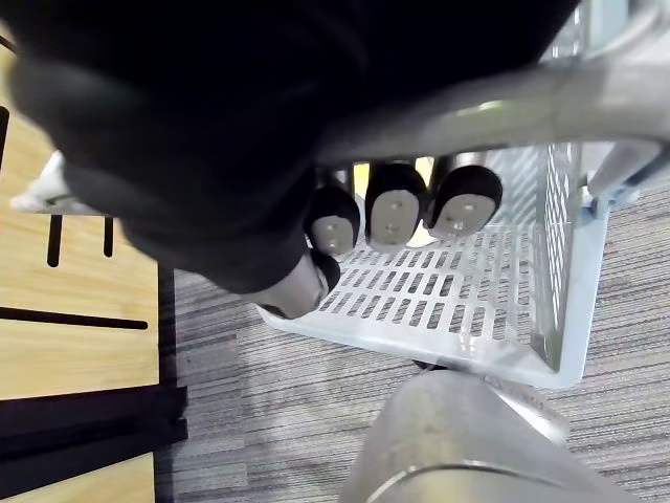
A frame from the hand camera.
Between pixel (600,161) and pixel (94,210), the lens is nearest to pixel (94,210).
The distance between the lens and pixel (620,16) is 13cm.
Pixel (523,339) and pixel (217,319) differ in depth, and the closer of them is pixel (523,339).
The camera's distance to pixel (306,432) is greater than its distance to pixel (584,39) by 50cm.
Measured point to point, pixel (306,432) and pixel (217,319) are 31cm apart.
